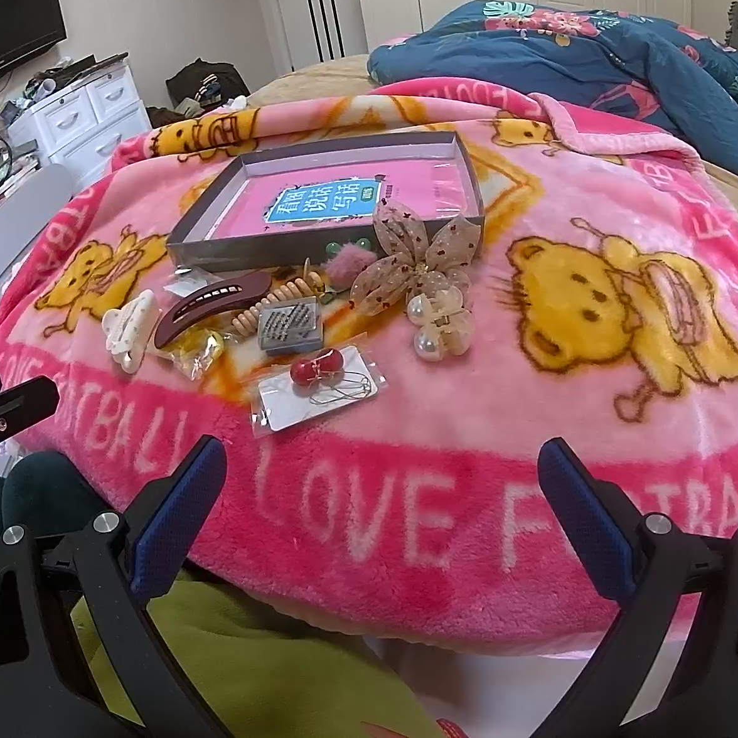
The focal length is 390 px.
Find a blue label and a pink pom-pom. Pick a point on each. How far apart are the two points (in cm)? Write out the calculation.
Blue label: pixel (323, 205), depth ≈ 40.4 cm
Pink pom-pom: pixel (348, 258), depth ≈ 28.9 cm
Gap across the image ≈ 9.3 cm
Depth gap = 40.4 - 28.9 = 11.5 cm
Straight-line distance = sqrt(gap across the image^2 + depth gap^2) = sqrt(9.3^2 + 11.5^2) = 14.8 cm
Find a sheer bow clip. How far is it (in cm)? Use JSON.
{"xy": [417, 255], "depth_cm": 28.3}
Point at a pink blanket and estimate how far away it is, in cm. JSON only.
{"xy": [574, 425], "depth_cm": 20.3}
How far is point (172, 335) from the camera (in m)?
0.26
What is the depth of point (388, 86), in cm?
58.5
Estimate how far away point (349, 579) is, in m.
0.18
